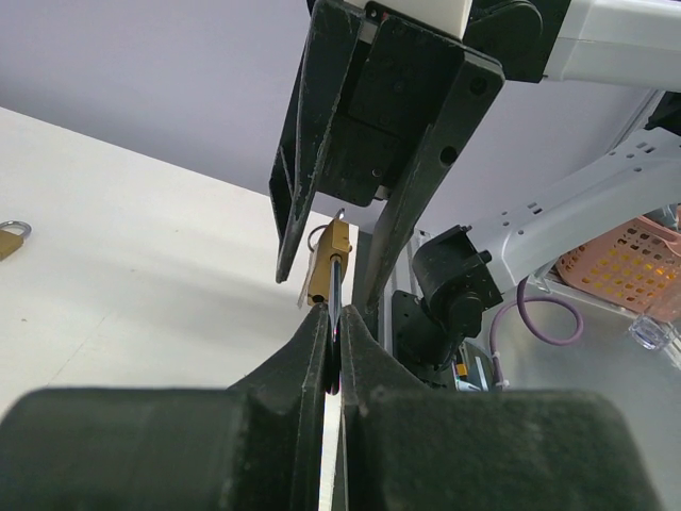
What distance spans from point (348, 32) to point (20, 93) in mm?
745

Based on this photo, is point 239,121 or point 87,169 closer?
point 87,169

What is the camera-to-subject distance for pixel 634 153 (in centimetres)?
36.3

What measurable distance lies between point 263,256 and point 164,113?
0.33m

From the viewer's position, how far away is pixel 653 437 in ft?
1.66

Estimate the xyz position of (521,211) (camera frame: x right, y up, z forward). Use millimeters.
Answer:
(171, 48, 393)

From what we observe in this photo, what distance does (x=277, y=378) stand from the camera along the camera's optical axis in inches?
3.24

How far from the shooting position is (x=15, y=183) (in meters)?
0.50

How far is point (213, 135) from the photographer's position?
68.6 cm

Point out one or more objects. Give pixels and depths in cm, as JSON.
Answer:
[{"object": "padlock", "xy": [328, 261], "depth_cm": 16.3}]

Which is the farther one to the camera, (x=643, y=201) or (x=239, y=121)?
(x=239, y=121)

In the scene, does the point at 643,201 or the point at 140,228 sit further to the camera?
the point at 140,228

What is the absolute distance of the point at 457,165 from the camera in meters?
0.69

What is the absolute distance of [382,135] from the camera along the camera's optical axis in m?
0.21

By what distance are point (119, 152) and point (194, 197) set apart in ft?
0.50

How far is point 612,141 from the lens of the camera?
0.66 metres

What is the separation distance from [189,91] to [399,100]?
0.56 metres

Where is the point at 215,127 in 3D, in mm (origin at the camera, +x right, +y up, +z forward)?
(-210, 221, 678)
